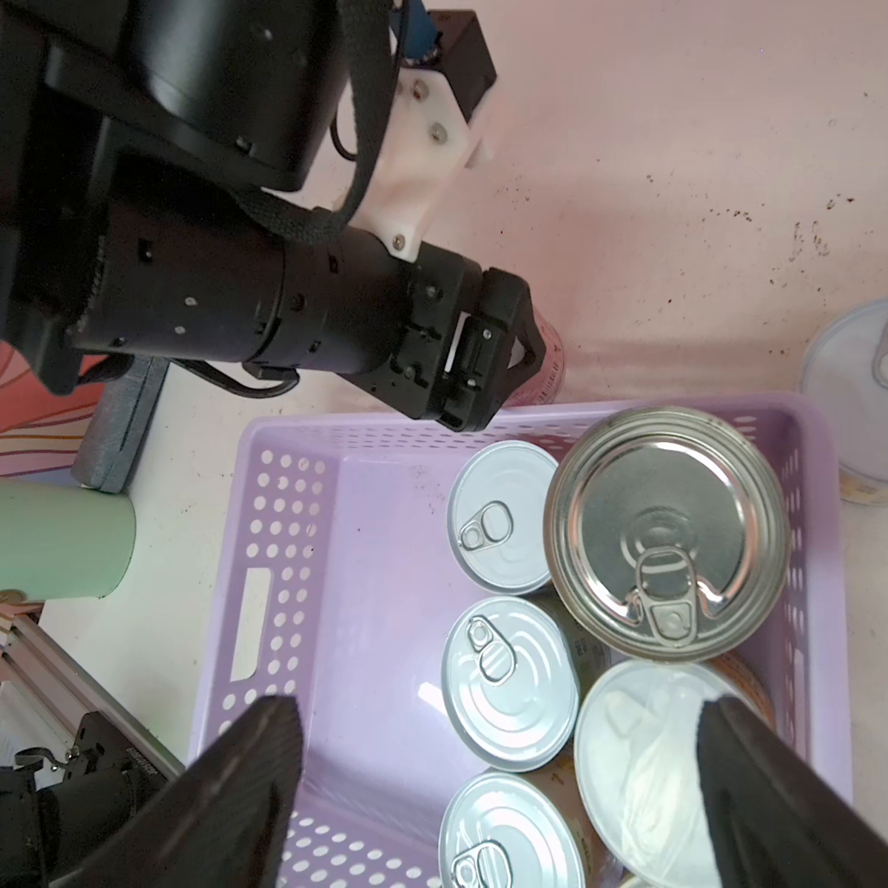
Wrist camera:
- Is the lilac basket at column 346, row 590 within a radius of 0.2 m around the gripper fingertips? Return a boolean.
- false
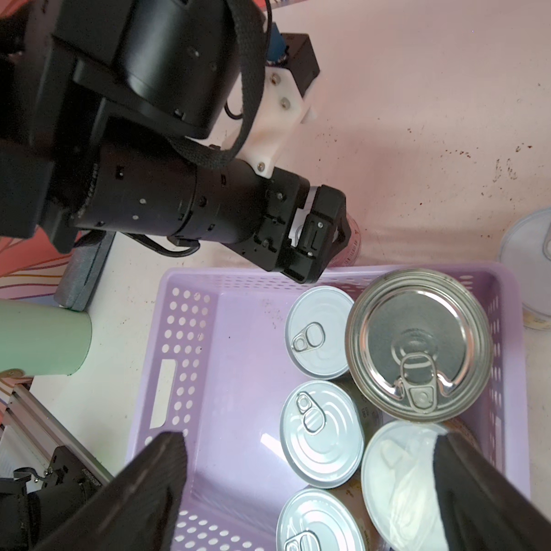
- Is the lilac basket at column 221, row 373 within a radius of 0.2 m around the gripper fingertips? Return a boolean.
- false
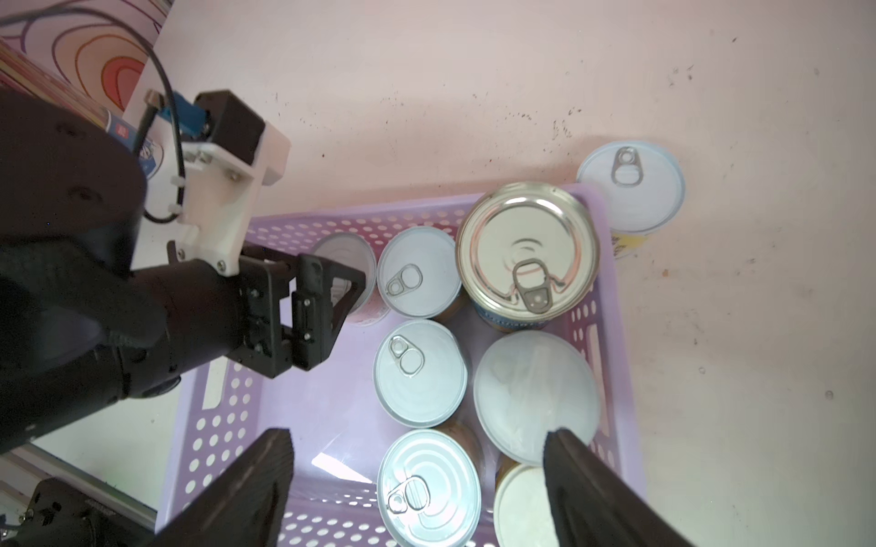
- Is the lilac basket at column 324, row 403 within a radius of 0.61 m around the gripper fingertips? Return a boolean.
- true
